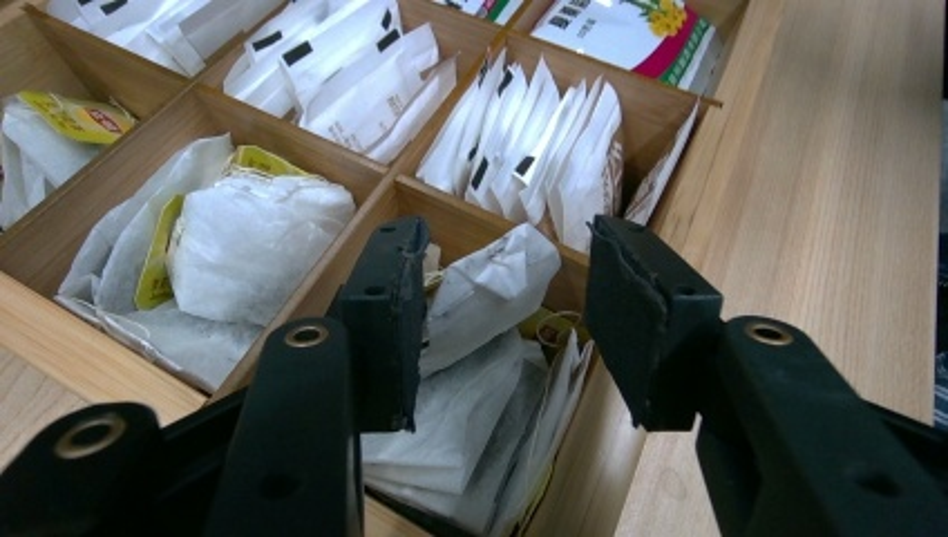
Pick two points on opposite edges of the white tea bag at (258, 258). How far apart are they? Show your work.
Actual size: about 3.9 cm
Edge pixels: (252, 322), (267, 179)
Size in pixels = sqrt((267 - 252)^2 + (322 - 179)^2) = 144 px
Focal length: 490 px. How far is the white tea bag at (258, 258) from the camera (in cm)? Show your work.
Depth = focal length * actual size / size in pixels = 490 * 3.9 / 144 = 13.3 cm
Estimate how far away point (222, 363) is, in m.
0.115
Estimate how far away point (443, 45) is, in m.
0.169
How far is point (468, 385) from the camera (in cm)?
12.8
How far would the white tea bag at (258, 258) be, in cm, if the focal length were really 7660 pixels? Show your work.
Depth = focal length * actual size / size in pixels = 7660 * 3.9 / 144 = 207.5 cm
